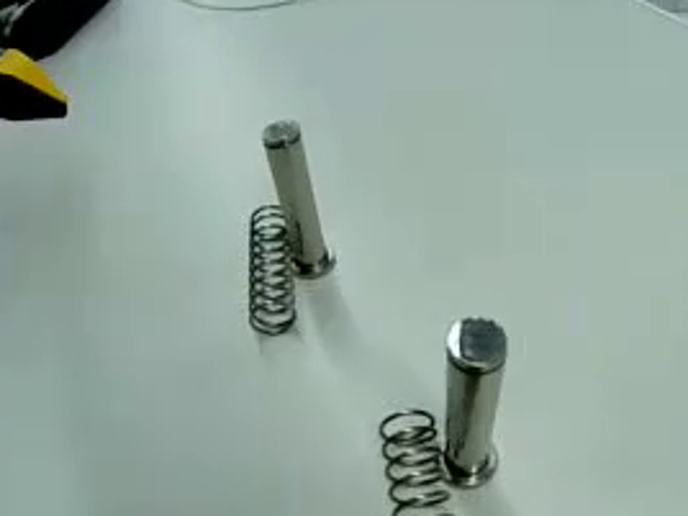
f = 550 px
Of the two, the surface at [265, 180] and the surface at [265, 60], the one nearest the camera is the surface at [265, 180].
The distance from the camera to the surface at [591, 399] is 5.6in.
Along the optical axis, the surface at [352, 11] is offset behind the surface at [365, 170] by 6.1in.
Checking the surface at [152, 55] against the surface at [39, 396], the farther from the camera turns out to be the surface at [152, 55].
